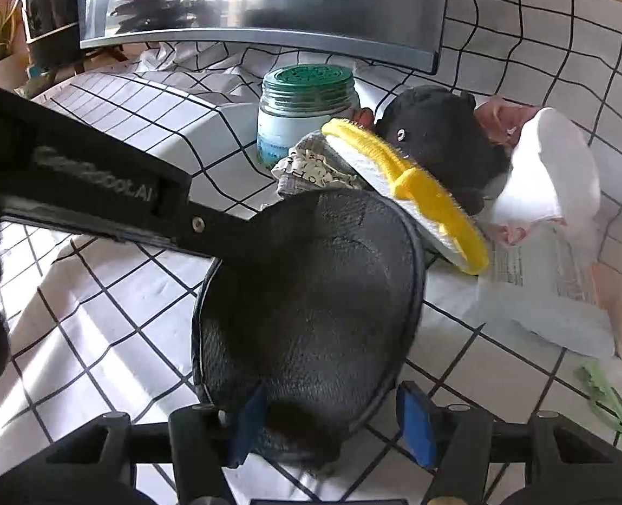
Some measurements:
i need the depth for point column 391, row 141 0.256 metres
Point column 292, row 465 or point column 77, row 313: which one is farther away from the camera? Point column 77, row 313
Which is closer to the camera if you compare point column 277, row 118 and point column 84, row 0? Point column 277, row 118
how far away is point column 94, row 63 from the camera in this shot 0.726 metres
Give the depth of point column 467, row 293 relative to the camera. 0.217 metres
